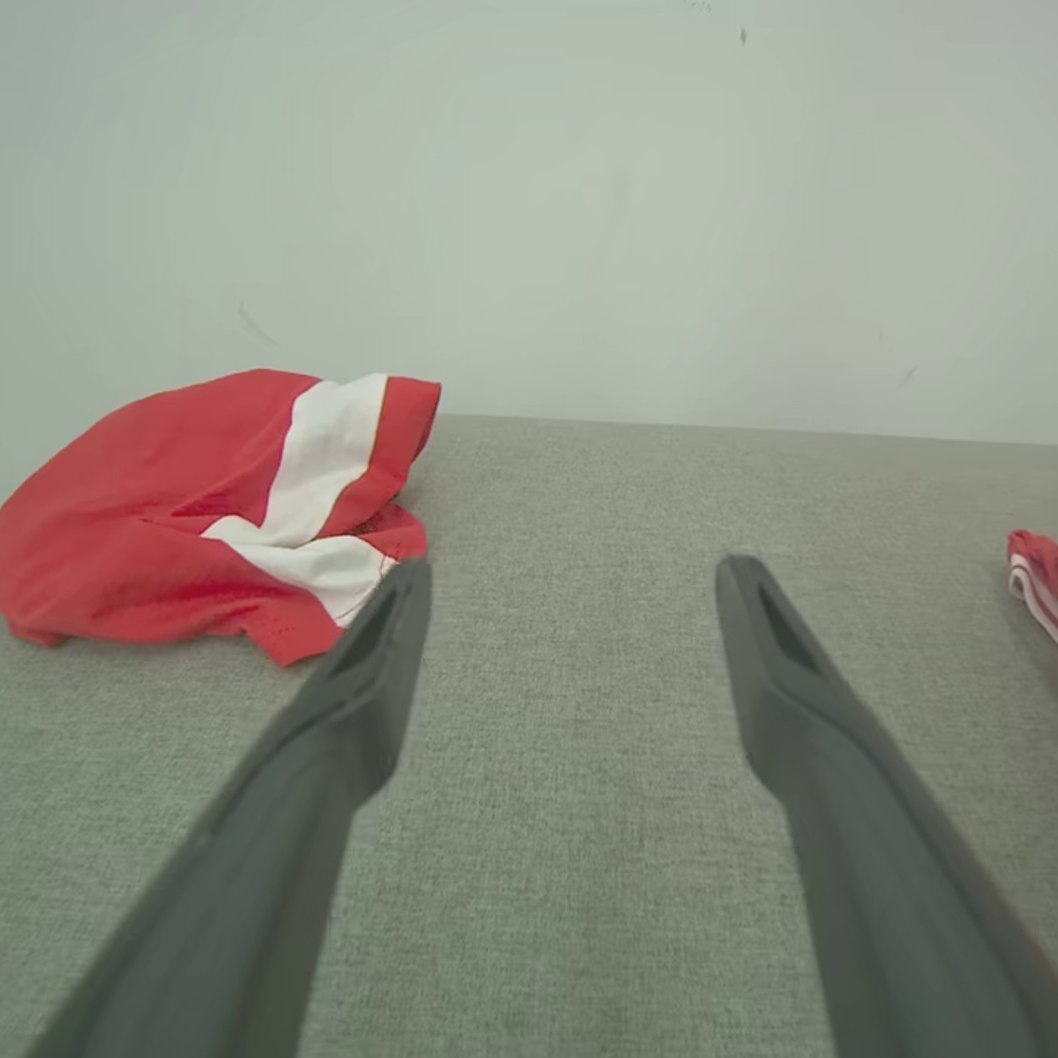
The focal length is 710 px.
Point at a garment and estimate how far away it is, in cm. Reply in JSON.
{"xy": [207, 523], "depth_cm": 28.0}
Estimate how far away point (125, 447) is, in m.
0.332
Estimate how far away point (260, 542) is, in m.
0.277
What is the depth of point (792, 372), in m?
0.626
